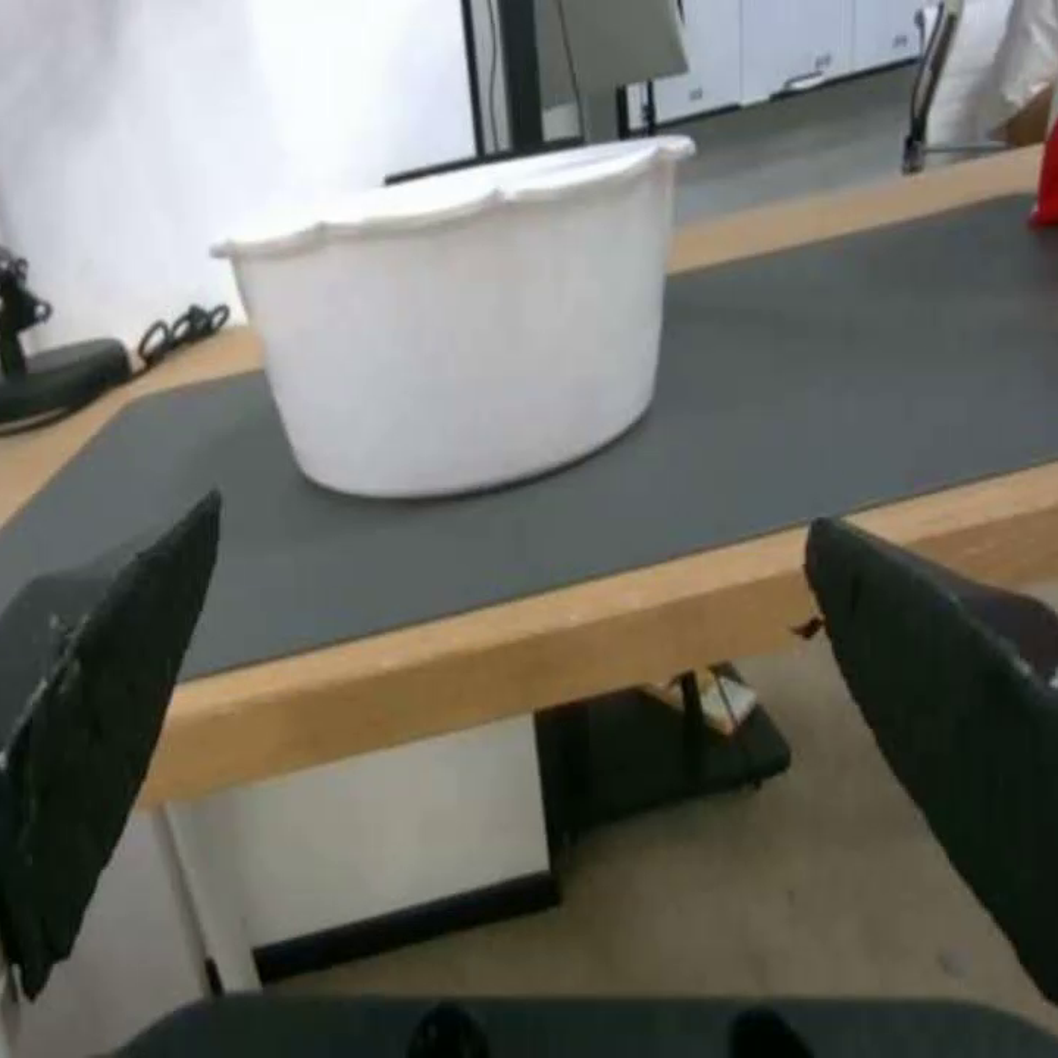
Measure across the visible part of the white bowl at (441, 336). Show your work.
True size ≈ 18.3 cm
Edge pixels: (269, 378), (663, 282)
Size in the image = √((663 - 269)² + (378 - 282)²) = 406 px
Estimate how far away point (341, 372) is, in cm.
29.7
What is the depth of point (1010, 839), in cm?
7.9
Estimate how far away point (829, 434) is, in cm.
30.2
